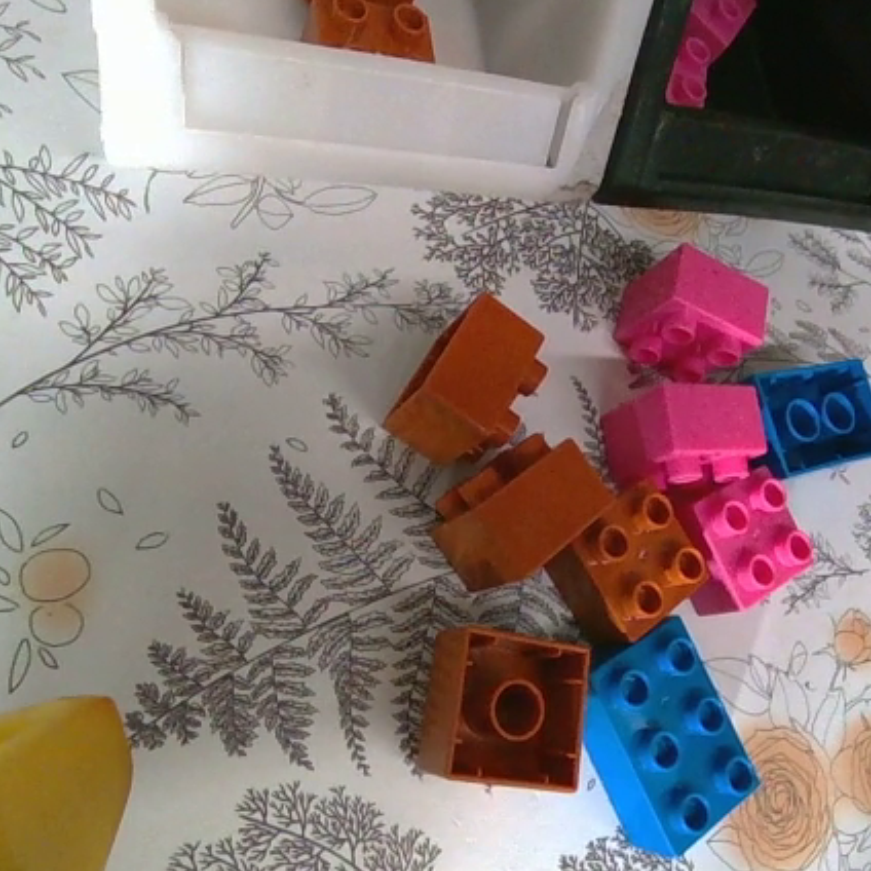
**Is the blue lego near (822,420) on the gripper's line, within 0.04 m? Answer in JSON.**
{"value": false}

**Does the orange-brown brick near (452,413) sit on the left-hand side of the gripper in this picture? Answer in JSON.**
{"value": true}

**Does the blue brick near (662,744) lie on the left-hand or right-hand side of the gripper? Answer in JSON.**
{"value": "right"}

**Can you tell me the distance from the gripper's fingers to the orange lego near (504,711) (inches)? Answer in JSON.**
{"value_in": 3.5}

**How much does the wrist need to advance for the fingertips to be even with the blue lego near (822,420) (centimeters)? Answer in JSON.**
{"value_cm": 15.0}

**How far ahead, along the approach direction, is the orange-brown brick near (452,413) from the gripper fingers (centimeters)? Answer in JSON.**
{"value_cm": 9.6}

